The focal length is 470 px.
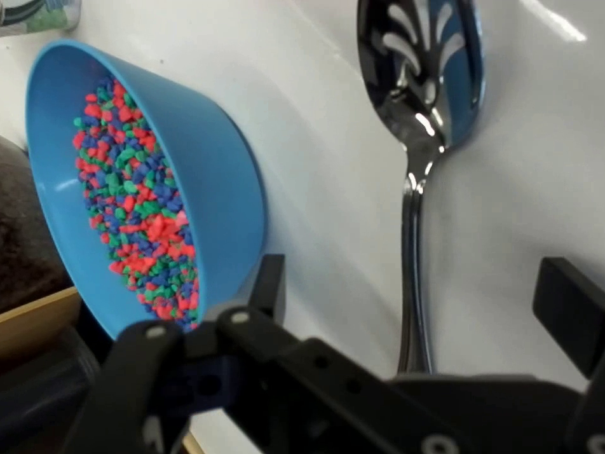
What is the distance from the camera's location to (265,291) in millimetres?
131

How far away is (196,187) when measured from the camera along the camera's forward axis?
197mm

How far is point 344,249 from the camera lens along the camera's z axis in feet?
0.751

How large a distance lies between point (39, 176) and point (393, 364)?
0.246 m

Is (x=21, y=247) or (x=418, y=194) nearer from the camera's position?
(x=418, y=194)

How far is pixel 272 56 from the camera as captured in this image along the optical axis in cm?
22.5

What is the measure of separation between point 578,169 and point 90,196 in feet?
0.920

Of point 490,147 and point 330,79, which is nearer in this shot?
point 490,147

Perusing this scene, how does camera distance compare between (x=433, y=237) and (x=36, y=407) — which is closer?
(x=433, y=237)

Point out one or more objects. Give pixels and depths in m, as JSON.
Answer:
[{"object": "spoon", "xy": [415, 190], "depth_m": 0.184}, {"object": "bowl", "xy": [224, 183], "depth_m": 0.218}]

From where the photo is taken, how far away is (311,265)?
0.821 feet

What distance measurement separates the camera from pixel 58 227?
315 mm

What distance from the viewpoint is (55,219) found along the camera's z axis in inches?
12.38

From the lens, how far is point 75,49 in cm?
22.2

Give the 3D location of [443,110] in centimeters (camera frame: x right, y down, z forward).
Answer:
(4.8, -4.0, 15.8)

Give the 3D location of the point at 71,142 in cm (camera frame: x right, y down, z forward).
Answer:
(-14.6, -5.4, 30.2)

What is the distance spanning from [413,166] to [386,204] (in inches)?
1.10

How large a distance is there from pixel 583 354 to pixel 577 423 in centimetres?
6.8
